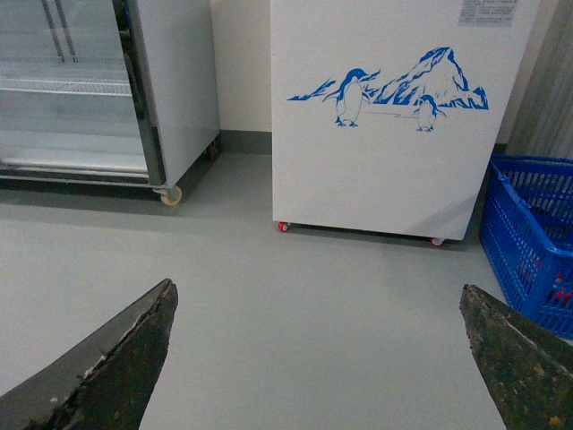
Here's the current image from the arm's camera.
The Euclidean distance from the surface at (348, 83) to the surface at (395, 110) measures 0.11 metres.
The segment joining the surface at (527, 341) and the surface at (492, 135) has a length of 0.79 metres.
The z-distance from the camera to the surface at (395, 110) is 0.75 metres.
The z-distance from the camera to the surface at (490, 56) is 0.66 metres.
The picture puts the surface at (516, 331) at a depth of 0.08 metres.
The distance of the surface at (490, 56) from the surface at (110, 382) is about 0.80 metres.
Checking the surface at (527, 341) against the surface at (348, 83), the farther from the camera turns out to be the surface at (348, 83).
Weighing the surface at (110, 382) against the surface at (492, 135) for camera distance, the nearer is the surface at (110, 382).
